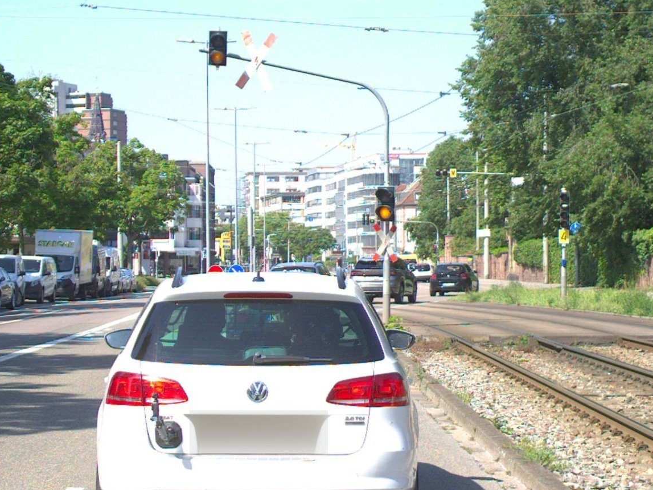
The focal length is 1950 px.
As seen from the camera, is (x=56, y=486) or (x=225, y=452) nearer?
(x=225, y=452)

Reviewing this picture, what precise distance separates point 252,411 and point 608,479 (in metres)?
4.65

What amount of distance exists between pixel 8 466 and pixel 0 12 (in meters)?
51.3

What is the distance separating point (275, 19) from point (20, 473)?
94.0ft

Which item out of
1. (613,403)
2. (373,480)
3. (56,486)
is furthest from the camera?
(613,403)

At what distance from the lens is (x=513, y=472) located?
14222 mm

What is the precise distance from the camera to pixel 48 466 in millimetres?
14322

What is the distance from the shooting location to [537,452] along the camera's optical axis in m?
14.7

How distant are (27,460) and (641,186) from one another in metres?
66.3

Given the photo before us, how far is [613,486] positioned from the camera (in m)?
13.0

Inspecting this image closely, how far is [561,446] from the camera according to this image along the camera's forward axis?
1592cm

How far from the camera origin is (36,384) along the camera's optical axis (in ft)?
76.6

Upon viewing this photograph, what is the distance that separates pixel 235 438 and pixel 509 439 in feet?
20.6

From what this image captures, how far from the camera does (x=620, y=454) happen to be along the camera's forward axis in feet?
51.2

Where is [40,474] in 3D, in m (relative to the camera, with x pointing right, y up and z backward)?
(-2.02, -1.60, -13.72)

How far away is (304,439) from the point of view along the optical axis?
962 centimetres

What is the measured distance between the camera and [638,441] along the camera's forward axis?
1663 centimetres

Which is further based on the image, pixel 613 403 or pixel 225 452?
pixel 613 403

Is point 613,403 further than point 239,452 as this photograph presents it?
Yes

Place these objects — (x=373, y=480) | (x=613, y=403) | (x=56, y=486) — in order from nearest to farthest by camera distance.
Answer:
(x=373, y=480) → (x=56, y=486) → (x=613, y=403)

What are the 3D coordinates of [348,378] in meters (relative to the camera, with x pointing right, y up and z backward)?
(0.11, -0.65, -9.56)

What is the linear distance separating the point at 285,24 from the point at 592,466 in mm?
28110

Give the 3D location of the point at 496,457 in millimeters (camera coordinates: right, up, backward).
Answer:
(1333, -1655, -15264)
